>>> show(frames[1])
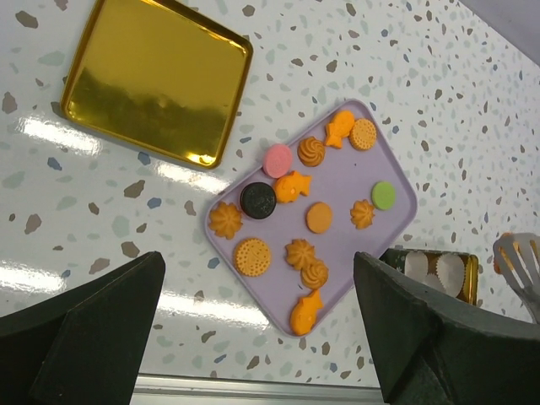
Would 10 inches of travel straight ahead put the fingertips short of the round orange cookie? no
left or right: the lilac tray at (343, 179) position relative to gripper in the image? right
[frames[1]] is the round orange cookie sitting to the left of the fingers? no
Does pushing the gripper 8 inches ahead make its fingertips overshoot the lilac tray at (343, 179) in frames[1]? no
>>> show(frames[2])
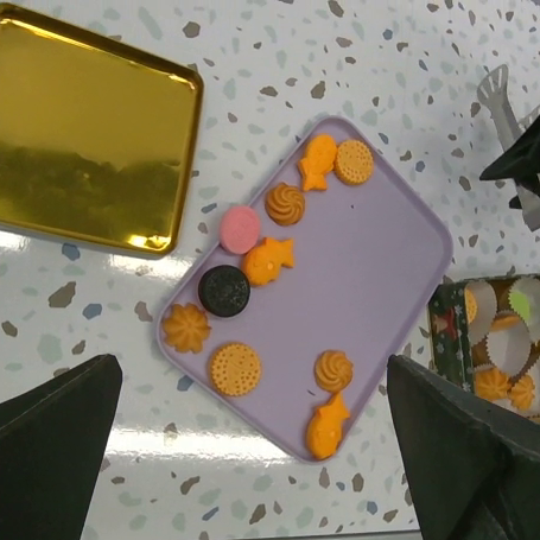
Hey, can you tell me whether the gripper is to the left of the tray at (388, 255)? yes
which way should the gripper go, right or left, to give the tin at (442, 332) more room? left
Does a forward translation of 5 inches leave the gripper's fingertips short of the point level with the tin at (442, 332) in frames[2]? yes
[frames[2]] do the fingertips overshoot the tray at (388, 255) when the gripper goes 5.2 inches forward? no
